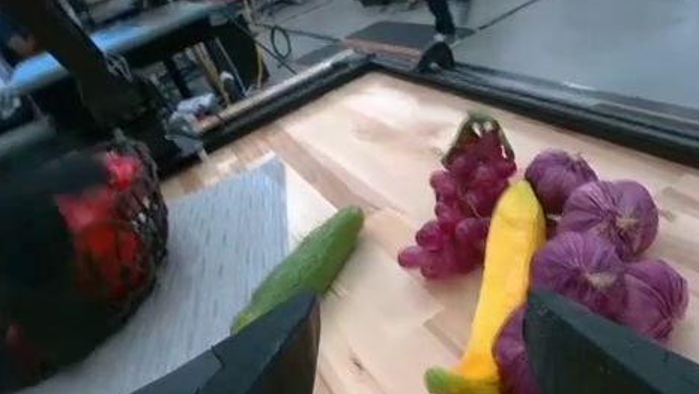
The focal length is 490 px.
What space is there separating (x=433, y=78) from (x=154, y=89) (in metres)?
0.388

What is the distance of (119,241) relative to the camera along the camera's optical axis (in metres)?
0.410

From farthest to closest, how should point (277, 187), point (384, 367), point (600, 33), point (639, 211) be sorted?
1. point (600, 33)
2. point (277, 187)
3. point (384, 367)
4. point (639, 211)

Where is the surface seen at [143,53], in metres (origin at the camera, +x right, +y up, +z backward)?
(-0.450, 0.313, -1.112)

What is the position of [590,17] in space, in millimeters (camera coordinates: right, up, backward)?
(1534, 1142, -3072)

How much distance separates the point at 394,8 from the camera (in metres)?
4.507

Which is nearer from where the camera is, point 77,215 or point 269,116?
point 77,215

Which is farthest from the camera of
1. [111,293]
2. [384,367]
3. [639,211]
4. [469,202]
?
[111,293]

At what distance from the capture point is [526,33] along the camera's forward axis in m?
3.193

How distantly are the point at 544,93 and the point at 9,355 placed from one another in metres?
0.535

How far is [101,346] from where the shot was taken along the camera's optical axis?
1.416ft

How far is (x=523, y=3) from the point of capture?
3739 millimetres

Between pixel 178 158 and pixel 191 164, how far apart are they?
0.078 ft

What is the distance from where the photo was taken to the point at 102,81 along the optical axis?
631 millimetres

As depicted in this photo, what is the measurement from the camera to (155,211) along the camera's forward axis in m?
0.472

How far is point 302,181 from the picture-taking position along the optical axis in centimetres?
57.1

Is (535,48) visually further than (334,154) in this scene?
Yes

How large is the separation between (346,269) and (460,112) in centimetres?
27.3

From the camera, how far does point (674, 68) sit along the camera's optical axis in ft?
7.344

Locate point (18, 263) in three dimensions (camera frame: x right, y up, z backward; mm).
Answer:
(-178, -36, -269)

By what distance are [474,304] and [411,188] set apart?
172 mm

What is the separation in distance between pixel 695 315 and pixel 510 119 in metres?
0.302

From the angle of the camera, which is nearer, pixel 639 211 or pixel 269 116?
pixel 639 211
